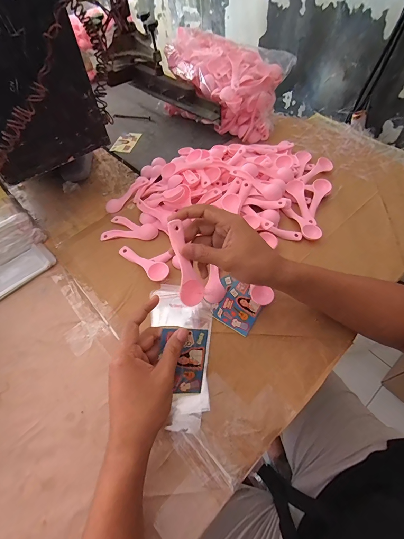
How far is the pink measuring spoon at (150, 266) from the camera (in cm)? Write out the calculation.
Opposite edges: (118, 251), (172, 257)
Real span across the view ≈ 9.4 cm
Span in the image = √((172 - 118)² + (257 - 251)²) = 54 px
Focal length ≈ 260 px
Depth = focal length · real span / span in the image = 260 · 9.4 / 54 = 45.3 cm
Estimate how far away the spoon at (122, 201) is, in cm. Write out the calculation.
Opposite edges: (106, 212), (148, 178)
Real span across the view ≈ 11.6 cm
Span in the image = √((148 - 106)² + (212 - 178)²) = 54 px
Depth = focal length · real span / span in the image = 260 · 11.6 / 54 = 55.9 cm
